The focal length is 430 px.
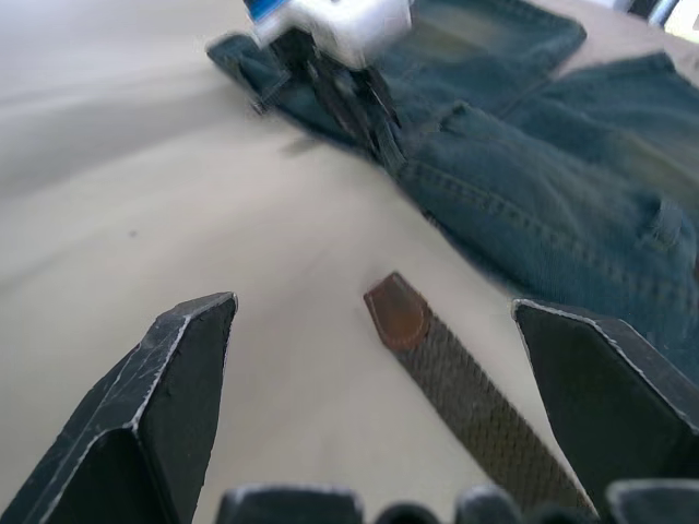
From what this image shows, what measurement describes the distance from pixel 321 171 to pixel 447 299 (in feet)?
0.41

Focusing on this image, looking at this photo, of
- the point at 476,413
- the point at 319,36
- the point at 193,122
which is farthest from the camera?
the point at 193,122

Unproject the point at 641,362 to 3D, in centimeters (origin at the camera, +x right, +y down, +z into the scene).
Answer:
(4.5, 1.6, 6.6)

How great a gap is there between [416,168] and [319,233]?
79 millimetres

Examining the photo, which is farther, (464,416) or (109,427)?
(464,416)

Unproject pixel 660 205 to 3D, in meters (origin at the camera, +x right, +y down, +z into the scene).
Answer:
(0.201, -0.034, 0.274)

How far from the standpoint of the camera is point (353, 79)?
11.31 inches

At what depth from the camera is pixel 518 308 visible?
4.08 inches

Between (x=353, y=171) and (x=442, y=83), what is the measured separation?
0.452 feet

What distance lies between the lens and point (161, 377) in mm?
64

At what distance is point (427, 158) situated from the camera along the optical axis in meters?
0.28

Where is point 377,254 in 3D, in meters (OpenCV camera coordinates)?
(0.017, -0.002, 0.258)

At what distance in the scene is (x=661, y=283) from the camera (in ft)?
0.78

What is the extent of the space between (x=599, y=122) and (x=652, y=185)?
0.237ft

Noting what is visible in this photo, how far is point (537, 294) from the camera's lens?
9.64 inches

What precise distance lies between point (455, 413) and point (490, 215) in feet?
0.40

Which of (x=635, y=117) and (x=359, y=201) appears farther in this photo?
(x=635, y=117)

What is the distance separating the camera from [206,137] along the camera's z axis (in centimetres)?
30.9

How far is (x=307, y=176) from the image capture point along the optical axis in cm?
29.4

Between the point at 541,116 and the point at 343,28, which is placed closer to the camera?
the point at 343,28

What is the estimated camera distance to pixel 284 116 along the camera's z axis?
327 mm

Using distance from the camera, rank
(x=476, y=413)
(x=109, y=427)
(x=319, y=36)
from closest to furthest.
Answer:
1. (x=109, y=427)
2. (x=476, y=413)
3. (x=319, y=36)

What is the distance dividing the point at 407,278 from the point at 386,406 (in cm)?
7.5
